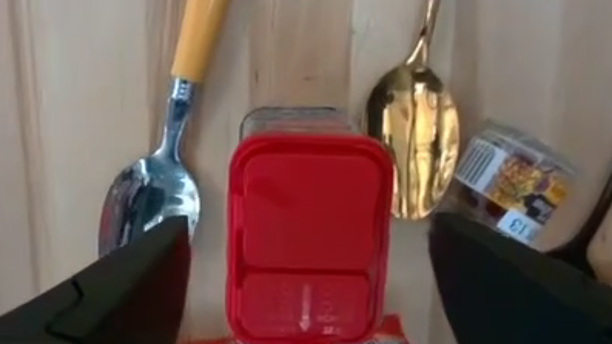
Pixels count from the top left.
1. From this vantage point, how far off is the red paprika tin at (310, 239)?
Looks like 0.145 meters.
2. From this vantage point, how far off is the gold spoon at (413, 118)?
Looks like 0.201 meters.
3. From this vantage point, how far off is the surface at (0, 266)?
Looks like 0.222 meters.
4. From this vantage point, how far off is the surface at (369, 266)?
Looks like 0.149 meters.
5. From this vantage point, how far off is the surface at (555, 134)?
Looks like 0.231 meters.
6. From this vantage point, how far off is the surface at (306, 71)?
Looks like 0.214 meters.
